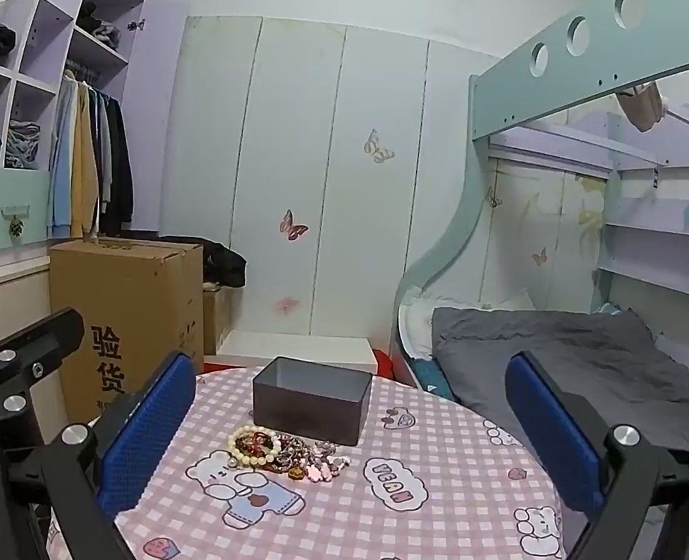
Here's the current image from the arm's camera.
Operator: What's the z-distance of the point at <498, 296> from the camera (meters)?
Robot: 1.782 m.
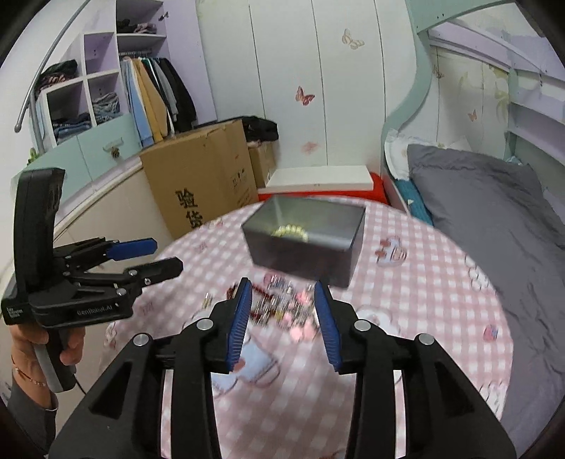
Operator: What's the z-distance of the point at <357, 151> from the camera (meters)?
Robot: 1.332 m.
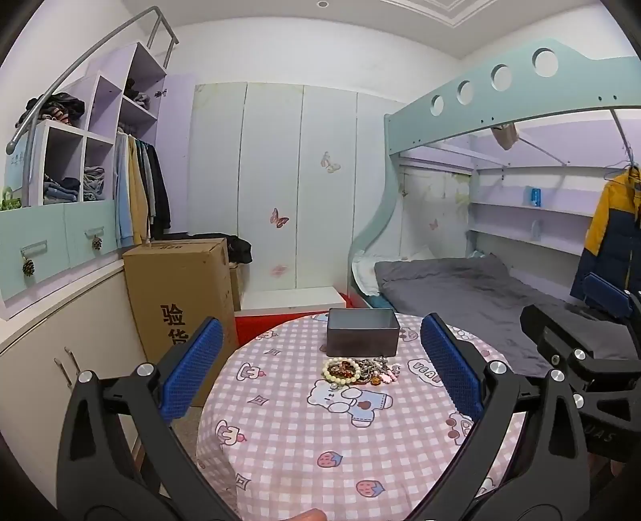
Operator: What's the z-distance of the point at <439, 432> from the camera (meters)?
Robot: 0.242 m.
